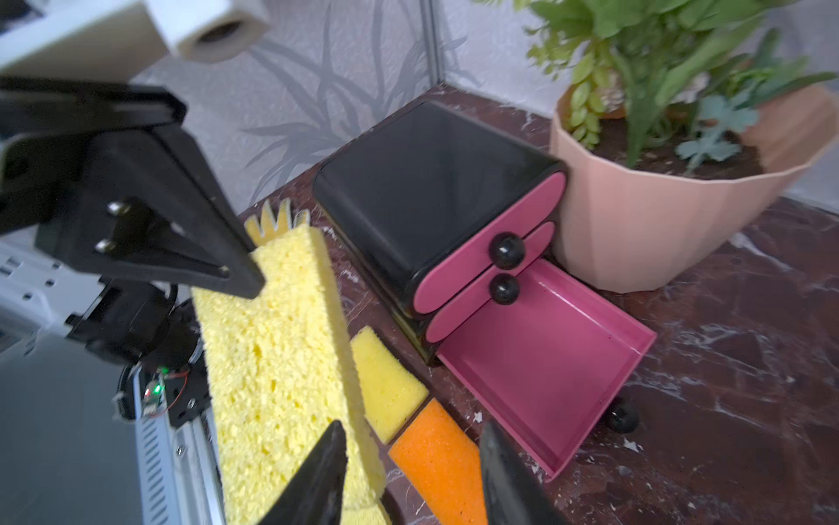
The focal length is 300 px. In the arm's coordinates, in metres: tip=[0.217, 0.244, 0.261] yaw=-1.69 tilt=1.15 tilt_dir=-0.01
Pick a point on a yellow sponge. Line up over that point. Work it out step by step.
Yellow sponge: pixel (284, 378)
Spot straight below the gripper: (465, 488)
Offset right in the image: about -0.063 m
Offset up in the image: about 0.026 m
Image right, in the arm's axes = (cos(yaw), sin(yaw)) = (cos(-1.69), sin(-1.69)) = (-0.119, -0.993)
Image up, in the arm's axes = (-sin(yaw), cos(yaw)) = (0.993, -0.119)
Move = offset right * image right + offset up * image up = -0.063 * (-0.119, -0.993) + 0.026 * (0.993, -0.119) = (0.033, 0.059) m
New position = tip + move = (0.217, 0.244) + (0.033, 0.059) = (0.250, 0.303) m
Distance to move = sqrt(0.033^2 + 0.059^2) = 0.068 m
Lined up before moving (within 0.02 m)? 0.068 >= 0.02, so no
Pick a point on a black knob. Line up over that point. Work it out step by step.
Black knob: pixel (508, 250)
Spot straight below the gripper: (465, 488)
Offset right in the image: about 0.060 m
Offset up in the image: about 0.140 m
Image right, in the arm's axes = (cos(yaw), sin(yaw)) = (cos(-1.69), sin(-1.69)) = (-0.119, -0.993)
Image up, in the arm's axes = (-sin(yaw), cos(yaw)) = (0.993, -0.119)
Move = offset right * image right + offset up * image up = 0.060 * (-0.119, -0.993) + 0.140 * (0.993, -0.119) = (0.132, -0.076) m
New position = tip + move = (0.217, 0.244) + (0.132, -0.076) = (0.349, 0.168) m
Distance to move = sqrt(0.132^2 + (-0.076)^2) = 0.152 m
Lined up before moving (within 0.02 m)? 0.152 >= 0.02, so no
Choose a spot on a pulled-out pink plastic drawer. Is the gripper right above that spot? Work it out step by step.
Pulled-out pink plastic drawer: pixel (543, 356)
Spot straight below the gripper: (465, 488)
Offset right in the image: about 0.098 m
Offset up in the image: about 0.114 m
Image right, in the arm's axes = (cos(yaw), sin(yaw)) = (cos(-1.69), sin(-1.69)) = (-0.119, -0.993)
Image up, in the arm's axes = (-sin(yaw), cos(yaw)) = (0.993, -0.119)
Move = offset right * image right + offset up * image up = 0.098 * (-0.119, -0.993) + 0.114 * (0.993, -0.119) = (0.102, -0.111) m
New position = tip + move = (0.217, 0.244) + (0.102, -0.111) = (0.319, 0.133) m
Distance to move = sqrt(0.102^2 + (-0.111)^2) = 0.151 m
Lined up (within 0.02 m)? 0.151 >= 0.02, so no
